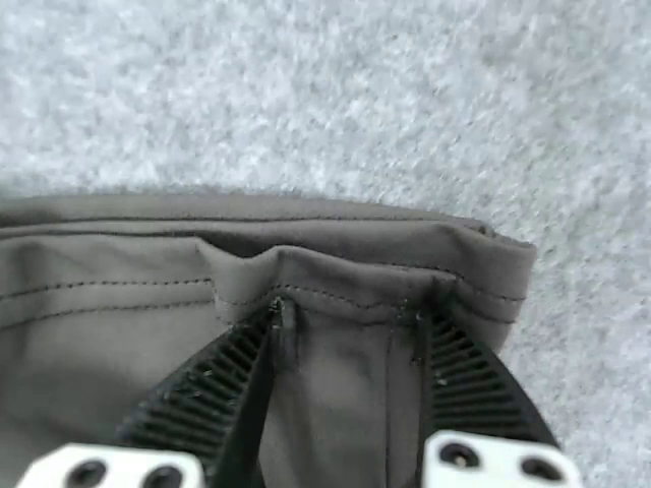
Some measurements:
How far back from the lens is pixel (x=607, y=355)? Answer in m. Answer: 0.135
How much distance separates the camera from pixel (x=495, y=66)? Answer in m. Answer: 0.112
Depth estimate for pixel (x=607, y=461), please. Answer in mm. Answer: 145
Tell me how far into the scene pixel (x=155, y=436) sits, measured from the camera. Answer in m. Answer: 0.080
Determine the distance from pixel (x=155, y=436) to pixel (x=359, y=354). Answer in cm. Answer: 6.2
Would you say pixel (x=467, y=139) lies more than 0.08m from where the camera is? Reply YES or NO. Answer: YES
